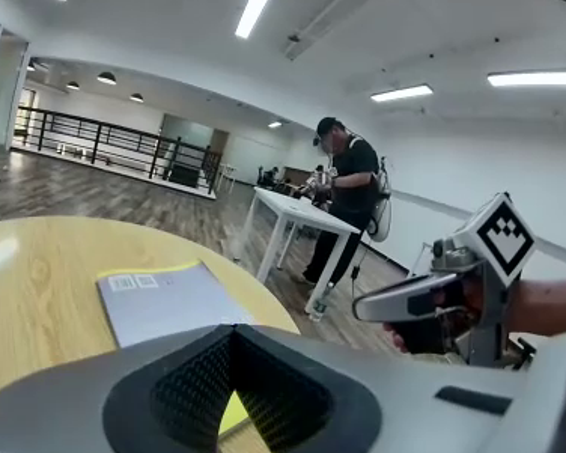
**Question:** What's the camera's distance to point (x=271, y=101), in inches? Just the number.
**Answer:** 175.5

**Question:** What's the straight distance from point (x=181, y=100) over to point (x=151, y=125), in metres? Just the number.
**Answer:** 0.945

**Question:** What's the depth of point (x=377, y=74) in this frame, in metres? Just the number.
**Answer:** 3.838

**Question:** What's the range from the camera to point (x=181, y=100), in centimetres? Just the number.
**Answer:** 448.0

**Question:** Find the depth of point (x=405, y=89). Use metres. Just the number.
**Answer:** 3.144

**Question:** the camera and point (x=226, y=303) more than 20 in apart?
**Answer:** No

